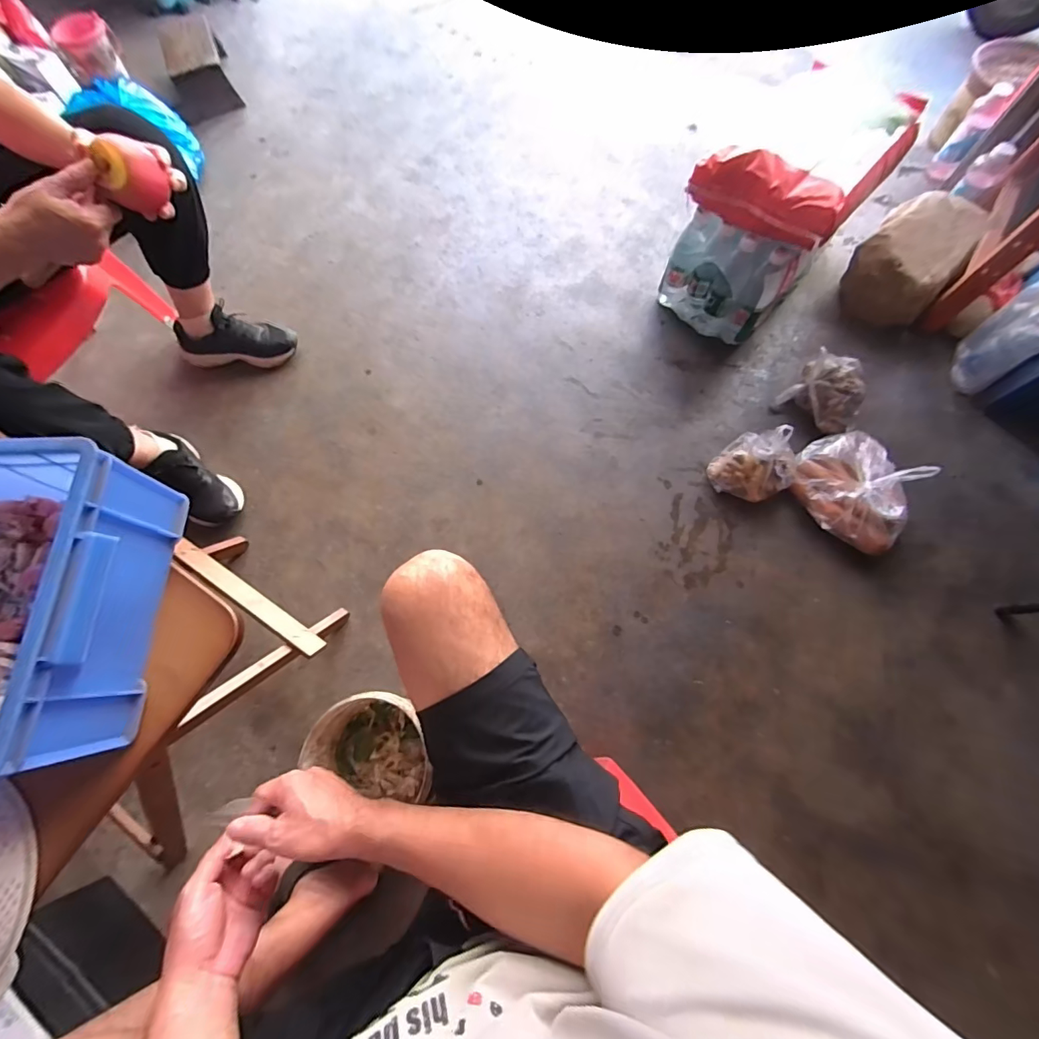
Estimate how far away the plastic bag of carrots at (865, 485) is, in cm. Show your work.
Endpoints: (795, 456), (907, 522)
Actual span ≈ 27.4 cm
Span in the image = √((907 − 795)² + (522 − 456)²) = 130 px
Focal length ≈ 440 px
Depth = focal length × actual span ÷ span in the image = 440 × 27.4 ÷ 130 = 92.7 cm
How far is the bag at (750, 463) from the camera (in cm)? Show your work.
Endpoints: (707, 465), (793, 465)
Actual span ≈ 18.0 cm
Span in the image = 793 − 707 = 86 px
Depth = focal length × actual span ÷ span in the image = 440 × 18.0 ÷ 86 = 92.1 cm
